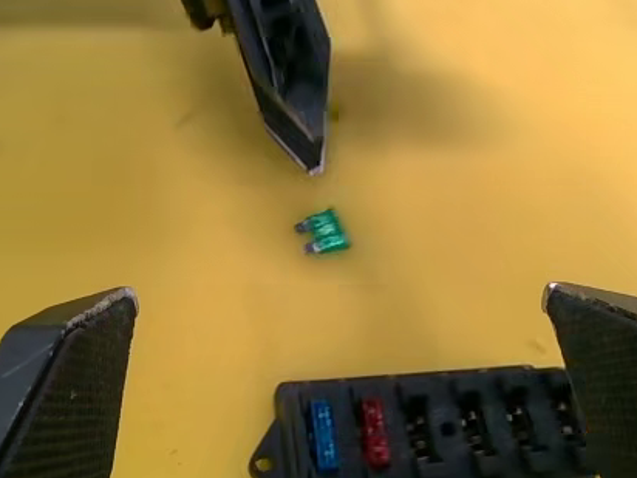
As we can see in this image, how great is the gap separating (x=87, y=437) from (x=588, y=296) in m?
0.075

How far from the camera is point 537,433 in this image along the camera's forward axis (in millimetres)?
185

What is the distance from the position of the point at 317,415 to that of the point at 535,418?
6.8cm

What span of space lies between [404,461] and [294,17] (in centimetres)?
15.9

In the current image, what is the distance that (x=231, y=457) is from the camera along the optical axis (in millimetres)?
195

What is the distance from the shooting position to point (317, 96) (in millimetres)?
233

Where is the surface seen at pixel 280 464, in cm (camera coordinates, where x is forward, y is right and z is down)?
(18.4, -1.2, 7.0)

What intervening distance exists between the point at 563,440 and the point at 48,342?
16.4 centimetres

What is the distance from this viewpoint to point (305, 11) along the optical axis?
23.0 centimetres

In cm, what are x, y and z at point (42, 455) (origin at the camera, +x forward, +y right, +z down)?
(6.3, -3.0, 2.4)

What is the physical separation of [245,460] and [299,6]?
0.534ft

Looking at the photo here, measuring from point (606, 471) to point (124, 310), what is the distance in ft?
0.257

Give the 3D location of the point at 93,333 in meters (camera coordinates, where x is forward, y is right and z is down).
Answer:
(0.082, -0.031, 0.013)

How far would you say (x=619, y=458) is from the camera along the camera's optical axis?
85mm

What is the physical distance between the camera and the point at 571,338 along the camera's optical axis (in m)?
0.099

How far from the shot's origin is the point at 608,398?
88 mm

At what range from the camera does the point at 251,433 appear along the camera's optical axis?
20.0 centimetres

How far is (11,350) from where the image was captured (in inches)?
2.74
